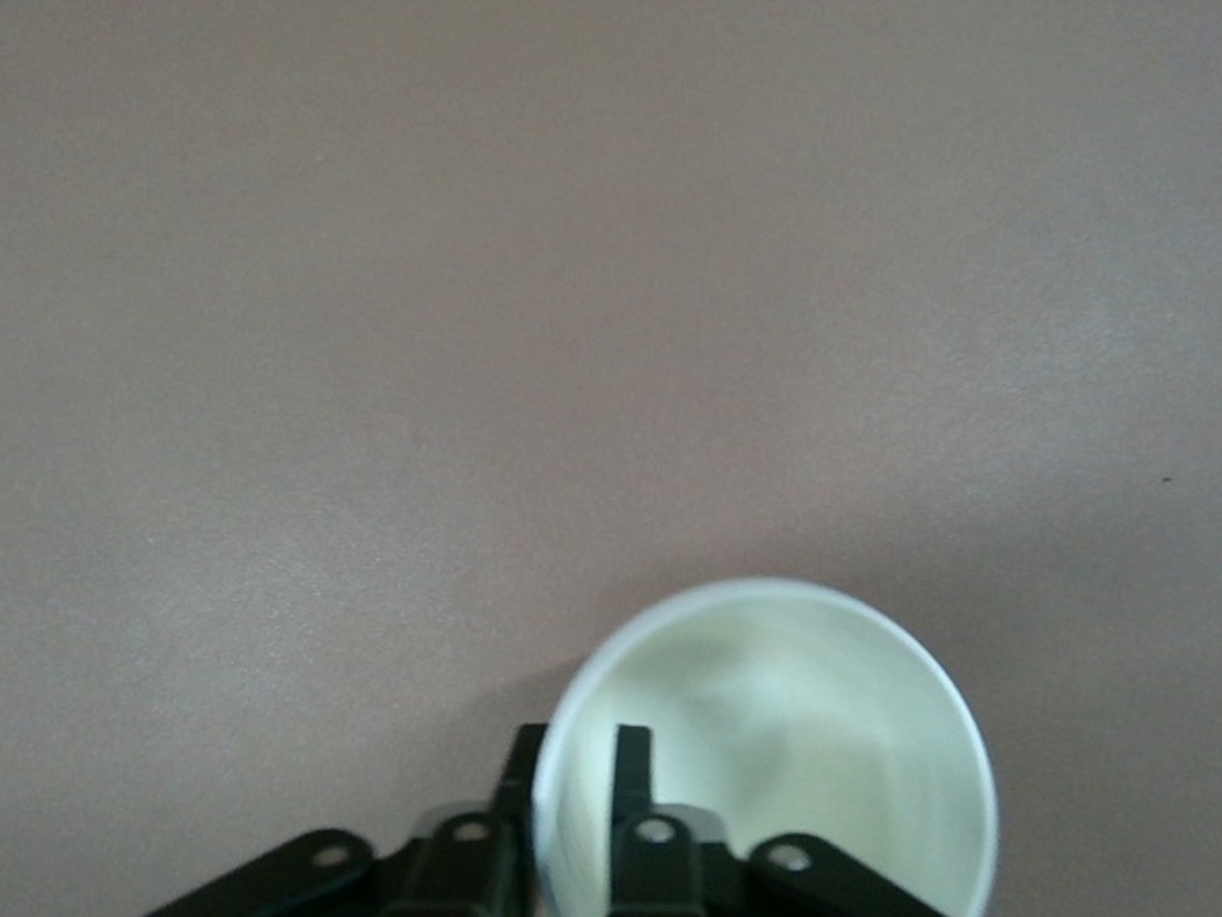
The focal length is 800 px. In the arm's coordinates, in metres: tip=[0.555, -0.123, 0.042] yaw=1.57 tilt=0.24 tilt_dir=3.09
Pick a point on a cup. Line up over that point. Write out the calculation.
Cup: pixel (796, 712)
Where the gripper would land: (582, 802)
Error right in the picture ~ 0.051 m
Error up in the picture ~ 0.015 m
Picture right, in the arm's axes = (cos(yaw), sin(yaw)) = (cos(1.57), sin(1.57)) = (0.001, 1.000)
Picture up, in the arm's axes = (-sin(yaw), cos(yaw)) = (-1.000, 0.001)
Move = error right * picture right + error up * picture up = 0.051 * (0.001, 1.000) + 0.015 * (-1.000, 0.001) = (-0.015, 0.051) m
Goal = tip + move = (0.555, -0.123) + (-0.015, 0.051) = (0.540, -0.072) m
Distance to move = sqrt((-0.015)**2 + 0.051**2) = 0.053 m
Lined up to begin with (within 0.02 m)? 0.053 >= 0.02, so no
